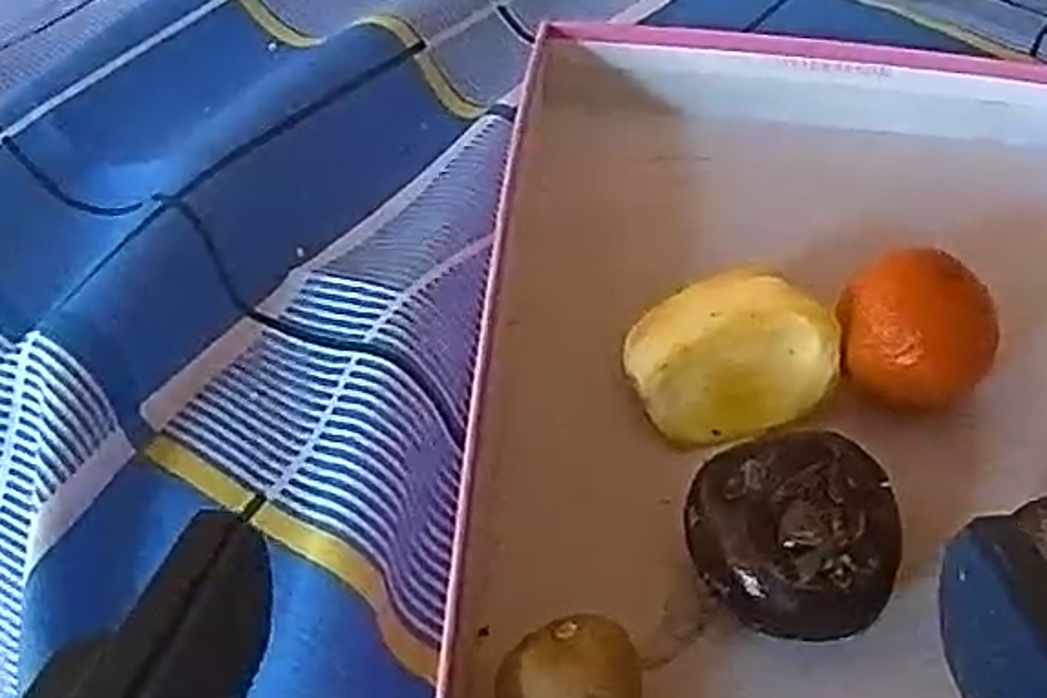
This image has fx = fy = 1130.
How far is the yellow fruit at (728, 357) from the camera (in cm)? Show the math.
Physical size ≈ 4.7 cm
Endpoints: (642, 401), (827, 309)
Apparent size = √((827 - 642)² + (401 - 309)²) = 207 px
Depth = focal length · physical size / apparent size = 1130 · 4.7 / 207 = 25.7 cm
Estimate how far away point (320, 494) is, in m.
0.23
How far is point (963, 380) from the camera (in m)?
0.25
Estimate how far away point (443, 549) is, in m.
0.23
